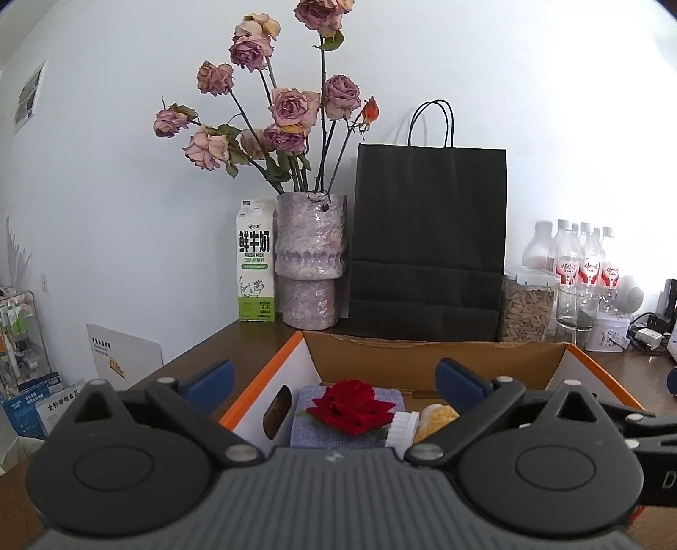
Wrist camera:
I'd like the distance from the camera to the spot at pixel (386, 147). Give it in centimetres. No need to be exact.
The depth is 49 cm.
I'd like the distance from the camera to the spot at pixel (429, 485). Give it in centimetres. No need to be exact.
The depth is 5 cm.
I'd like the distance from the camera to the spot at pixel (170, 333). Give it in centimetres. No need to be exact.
The depth is 80 cm.
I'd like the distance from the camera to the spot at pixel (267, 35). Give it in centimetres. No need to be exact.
The depth is 40 cm.
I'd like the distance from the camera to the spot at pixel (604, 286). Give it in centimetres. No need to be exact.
The depth is 47 cm.
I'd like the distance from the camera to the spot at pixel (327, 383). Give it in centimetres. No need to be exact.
The depth is 37 cm.
